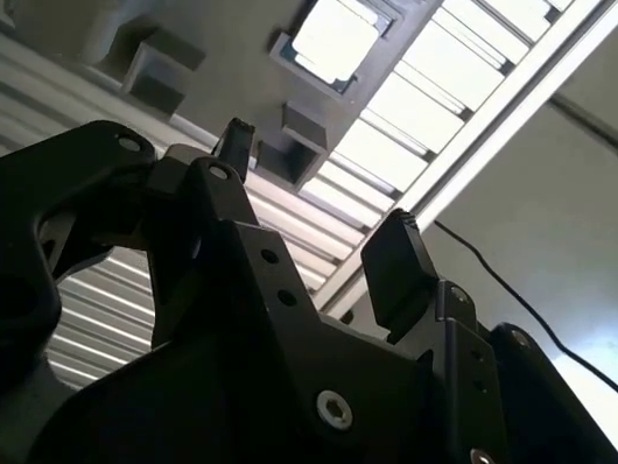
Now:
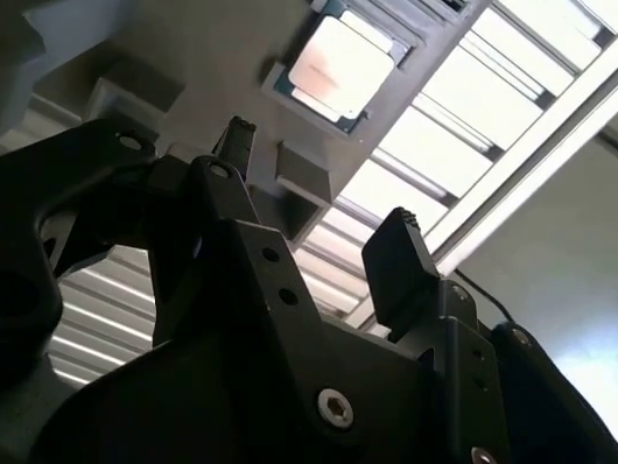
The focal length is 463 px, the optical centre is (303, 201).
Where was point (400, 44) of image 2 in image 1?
[383, 18]
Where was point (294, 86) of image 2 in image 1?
[297, 53]
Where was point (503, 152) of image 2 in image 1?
[472, 113]
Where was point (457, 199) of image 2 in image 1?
[435, 155]
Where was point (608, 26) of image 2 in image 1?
[554, 4]
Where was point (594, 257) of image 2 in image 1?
[583, 245]
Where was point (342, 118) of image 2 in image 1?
[336, 80]
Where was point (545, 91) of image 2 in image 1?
[506, 60]
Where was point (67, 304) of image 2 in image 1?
hidden
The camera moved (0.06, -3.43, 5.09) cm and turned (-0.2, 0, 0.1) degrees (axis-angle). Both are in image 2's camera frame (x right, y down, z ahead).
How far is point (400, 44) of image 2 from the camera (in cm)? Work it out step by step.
Match in image 1: (383, 18)
Lens distortion: small
Corrected for the turn = (383, 18) rotated by (0.2, 0, -0.1) degrees = (383, 16)
Shift in y = 16 - 44 = -28 px
Pixels from centre = 16 - 201 = -185 px
Depth = (focal length * move down - pixels from centre * move ahead) / shift = (463 * (-3.43) - (-185) * 5.09) / (-28) = (-1588.09 - (-941.65)) / (-28) = -646.44 / (-28) = 23.1 cm
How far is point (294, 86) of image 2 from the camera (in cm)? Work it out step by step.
Match in image 1: (297, 53)
Lens distortion: small
Corrected for the turn = (297, 53) rotated by (0.2, 0, -0.1) degrees = (297, 51)
Shift in y = 51 - 86 = -35 px
Pixels from centre = 51 - 201 = -150 px
Depth = (focal length * move down - pixels from centre * move ahead) / shift = (463 * (-3.43) - (-150) * 5.09) / (-35) = (-1588.09 - (-763.5)) / (-35) = -824.59 / (-35) = 23.6 cm
